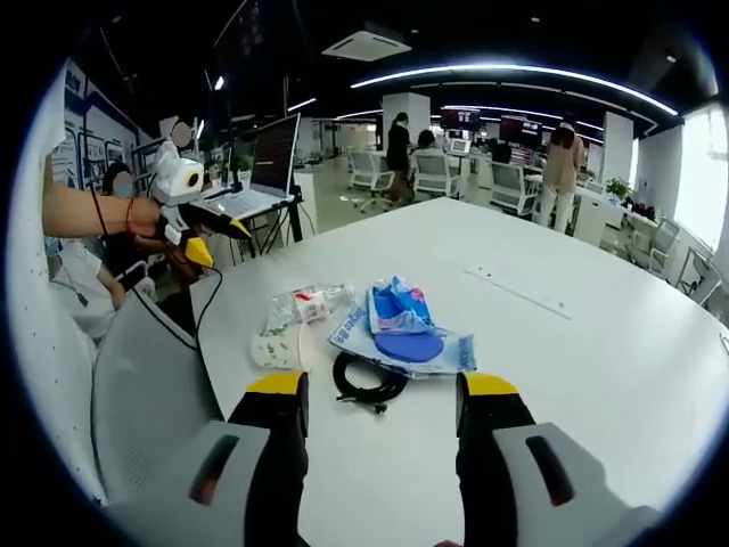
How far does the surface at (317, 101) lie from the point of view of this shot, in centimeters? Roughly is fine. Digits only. 481
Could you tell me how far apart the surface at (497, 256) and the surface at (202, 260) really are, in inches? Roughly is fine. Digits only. 27
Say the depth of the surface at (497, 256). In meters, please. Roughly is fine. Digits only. 0.63
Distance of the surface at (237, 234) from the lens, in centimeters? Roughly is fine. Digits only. 35
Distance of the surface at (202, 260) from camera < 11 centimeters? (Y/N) N
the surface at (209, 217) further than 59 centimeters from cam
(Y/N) N
